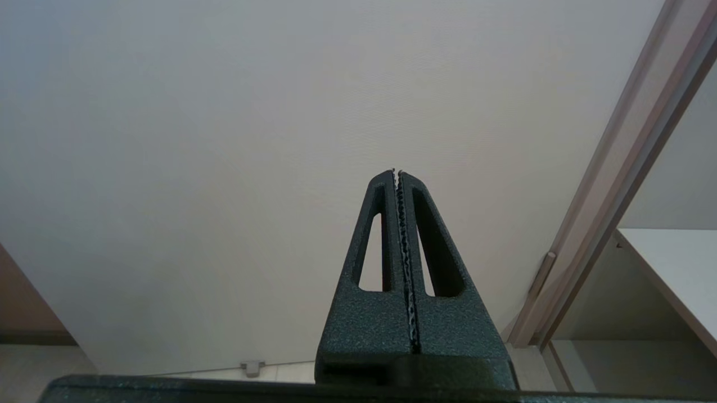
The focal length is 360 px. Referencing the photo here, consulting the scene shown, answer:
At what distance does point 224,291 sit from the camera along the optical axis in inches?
26.73

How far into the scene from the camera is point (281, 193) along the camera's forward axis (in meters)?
0.553

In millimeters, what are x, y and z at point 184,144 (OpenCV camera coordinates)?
(-234, -77, 489)

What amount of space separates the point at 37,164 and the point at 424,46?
53.5cm

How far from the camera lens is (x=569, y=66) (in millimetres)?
471

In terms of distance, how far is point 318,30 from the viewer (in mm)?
419

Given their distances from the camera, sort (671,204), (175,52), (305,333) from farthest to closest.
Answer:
(305,333) → (671,204) → (175,52)

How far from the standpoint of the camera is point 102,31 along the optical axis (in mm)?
399

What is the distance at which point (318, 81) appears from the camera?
0.454 meters

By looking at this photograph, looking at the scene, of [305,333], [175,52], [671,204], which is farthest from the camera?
[305,333]

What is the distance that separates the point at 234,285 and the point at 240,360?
0.280 m

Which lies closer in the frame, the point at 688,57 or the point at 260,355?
the point at 688,57

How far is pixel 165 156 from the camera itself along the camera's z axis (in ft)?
1.635

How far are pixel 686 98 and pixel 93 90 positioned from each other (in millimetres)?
782

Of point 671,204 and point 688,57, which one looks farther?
point 671,204

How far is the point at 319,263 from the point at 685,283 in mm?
587

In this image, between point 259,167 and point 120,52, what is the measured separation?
21.0cm

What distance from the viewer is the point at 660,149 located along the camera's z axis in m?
0.542

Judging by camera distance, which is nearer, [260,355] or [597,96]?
[597,96]

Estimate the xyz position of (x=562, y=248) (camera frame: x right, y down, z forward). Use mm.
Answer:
(389, 90, 685)

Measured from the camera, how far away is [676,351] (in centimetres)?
83.8

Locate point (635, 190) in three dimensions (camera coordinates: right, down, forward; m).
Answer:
(0.456, -0.018, 0.589)

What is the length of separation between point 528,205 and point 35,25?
0.703 meters
